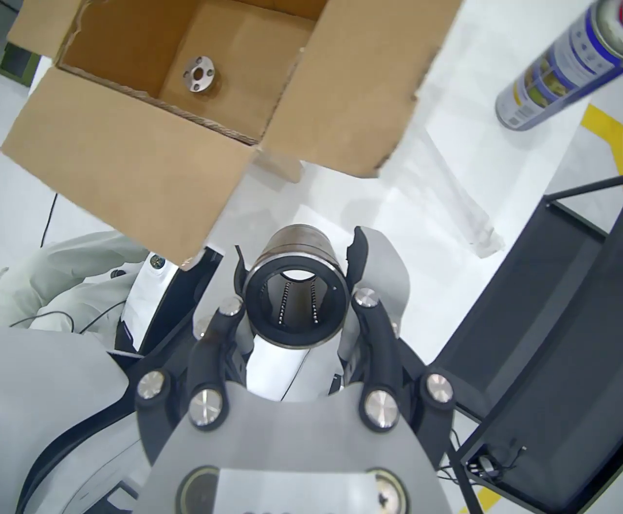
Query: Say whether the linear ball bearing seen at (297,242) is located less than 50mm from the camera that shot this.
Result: No
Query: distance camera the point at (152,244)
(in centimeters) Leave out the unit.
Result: 19.5
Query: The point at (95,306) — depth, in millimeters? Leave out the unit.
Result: 667
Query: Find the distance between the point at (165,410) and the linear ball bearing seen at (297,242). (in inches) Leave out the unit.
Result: 3.0
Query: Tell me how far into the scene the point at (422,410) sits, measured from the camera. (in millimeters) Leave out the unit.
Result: 64
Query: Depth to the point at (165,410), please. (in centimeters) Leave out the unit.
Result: 6.5
